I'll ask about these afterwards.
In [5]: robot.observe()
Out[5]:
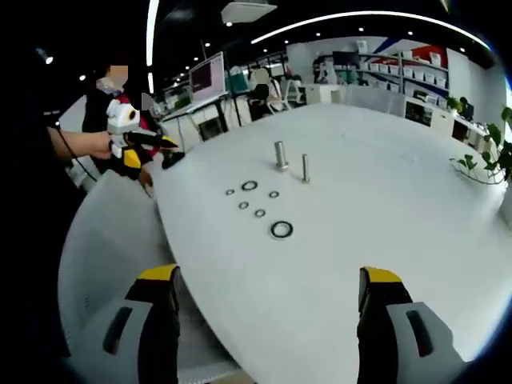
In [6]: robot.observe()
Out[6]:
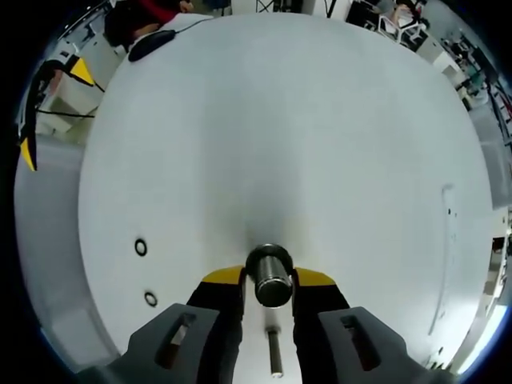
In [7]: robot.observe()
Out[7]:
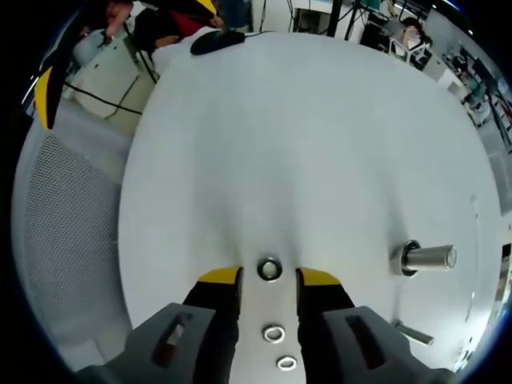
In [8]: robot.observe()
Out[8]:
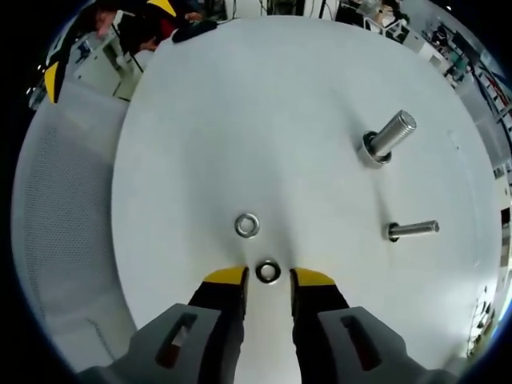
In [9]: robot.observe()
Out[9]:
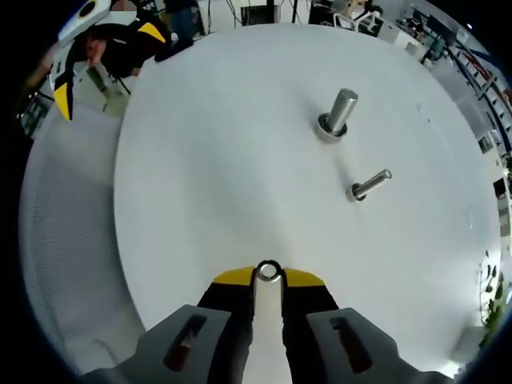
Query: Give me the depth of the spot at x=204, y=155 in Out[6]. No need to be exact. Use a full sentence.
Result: Seen from the camera, the spot at x=204, y=155 in Out[6] lies at a depth of 153 millimetres.
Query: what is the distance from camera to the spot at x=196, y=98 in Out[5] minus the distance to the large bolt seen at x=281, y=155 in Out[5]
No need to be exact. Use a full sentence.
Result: Relative to the camera, the spot at x=196, y=98 in Out[5] is deeper than the large bolt seen at x=281, y=155 in Out[5] by 470 millimetres.
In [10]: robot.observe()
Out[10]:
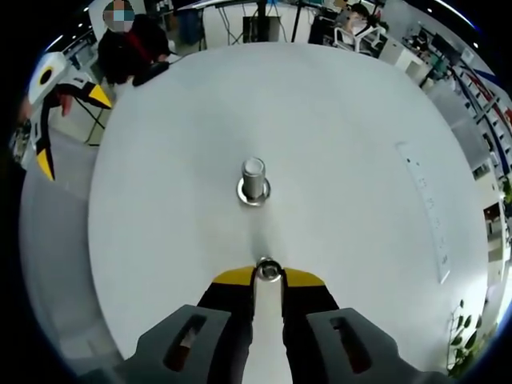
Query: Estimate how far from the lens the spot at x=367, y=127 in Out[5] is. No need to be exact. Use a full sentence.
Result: The distance between the lens and the spot at x=367, y=127 in Out[5] is 496 millimetres.
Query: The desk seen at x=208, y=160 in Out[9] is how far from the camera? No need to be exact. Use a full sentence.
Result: Measured from the camera, the desk seen at x=208, y=160 in Out[9] is 168 millimetres away.
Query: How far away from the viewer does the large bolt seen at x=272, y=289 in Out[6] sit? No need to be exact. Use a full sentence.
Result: From where the picture was taken, the large bolt seen at x=272, y=289 in Out[6] is about 73 millimetres away.
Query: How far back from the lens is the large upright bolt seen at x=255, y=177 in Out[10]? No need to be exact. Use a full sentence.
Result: The distance between the lens and the large upright bolt seen at x=255, y=177 in Out[10] is 132 millimetres.
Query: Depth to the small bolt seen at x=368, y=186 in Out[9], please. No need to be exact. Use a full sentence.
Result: In camera coordinates, the small bolt seen at x=368, y=186 in Out[9] has a depth of 125 millimetres.
